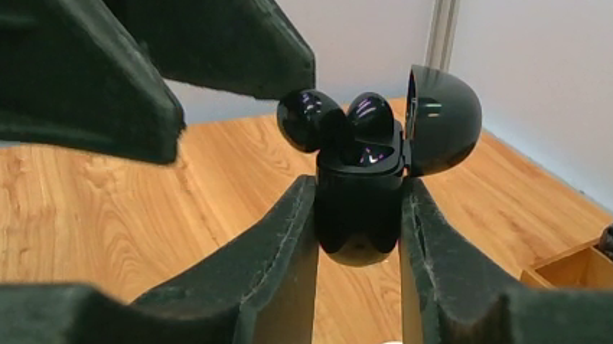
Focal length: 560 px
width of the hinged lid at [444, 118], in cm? About 1.8 cm, judging by the image.
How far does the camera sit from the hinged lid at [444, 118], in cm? Depth: 12.5 cm.
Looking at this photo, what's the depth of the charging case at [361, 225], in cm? 12.4 cm from the camera.
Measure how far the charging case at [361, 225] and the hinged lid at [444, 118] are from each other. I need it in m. That's roughly 0.030 m.
